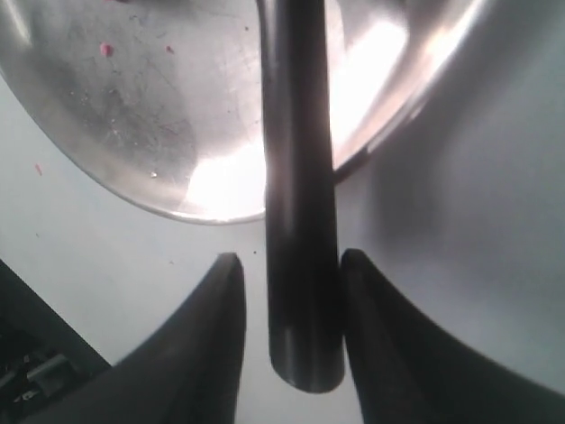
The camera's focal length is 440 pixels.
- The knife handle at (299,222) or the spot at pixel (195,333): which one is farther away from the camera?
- the knife handle at (299,222)
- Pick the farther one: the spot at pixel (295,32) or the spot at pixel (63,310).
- the spot at pixel (63,310)
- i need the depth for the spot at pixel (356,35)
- 12.3 cm
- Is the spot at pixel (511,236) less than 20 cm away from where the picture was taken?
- yes
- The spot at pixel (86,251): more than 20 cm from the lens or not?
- yes
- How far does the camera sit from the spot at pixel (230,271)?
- 10.8 cm
